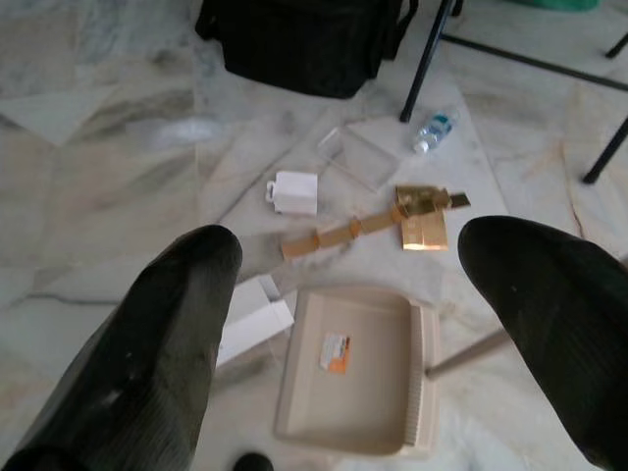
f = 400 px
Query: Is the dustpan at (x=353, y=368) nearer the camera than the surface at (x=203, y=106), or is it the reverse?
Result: That would be the dustpan at (x=353, y=368).
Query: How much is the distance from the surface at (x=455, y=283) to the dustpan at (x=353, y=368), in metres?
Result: My estimate is 0.245 metres.
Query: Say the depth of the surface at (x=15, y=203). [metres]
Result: The depth is 0.805 metres.
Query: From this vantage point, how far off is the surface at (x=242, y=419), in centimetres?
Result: Depth: 61.4 centimetres.
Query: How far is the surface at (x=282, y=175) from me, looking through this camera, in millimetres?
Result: Somewhere near 799 millimetres.
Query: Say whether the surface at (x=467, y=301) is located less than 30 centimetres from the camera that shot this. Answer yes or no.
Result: no
